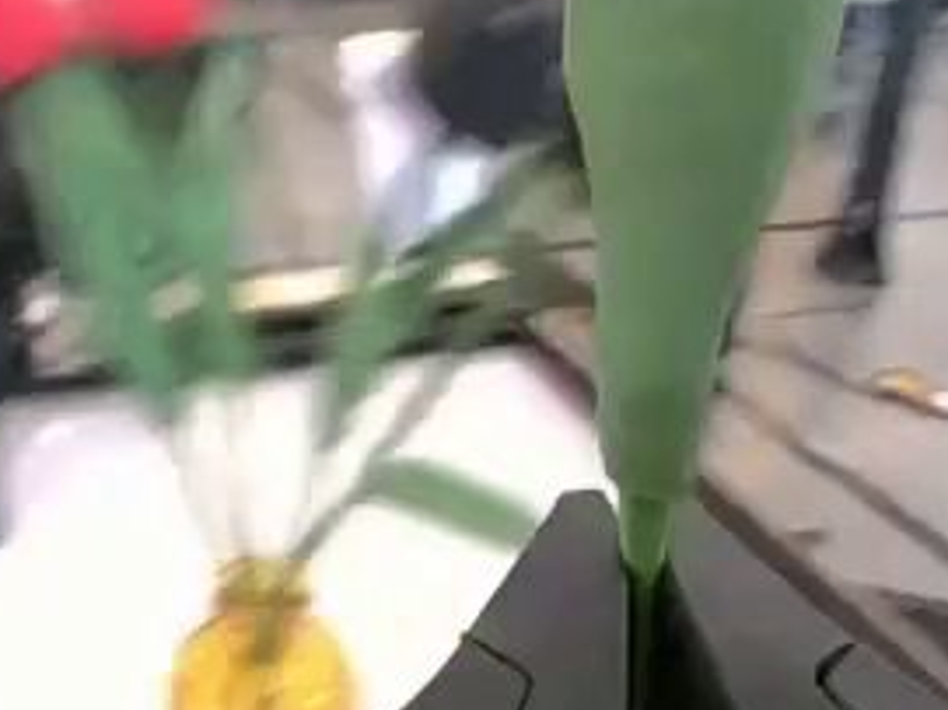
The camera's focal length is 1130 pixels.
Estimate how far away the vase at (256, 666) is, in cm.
36.8
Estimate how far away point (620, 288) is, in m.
0.09
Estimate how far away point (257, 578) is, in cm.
35.9
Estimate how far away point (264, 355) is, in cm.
78.8
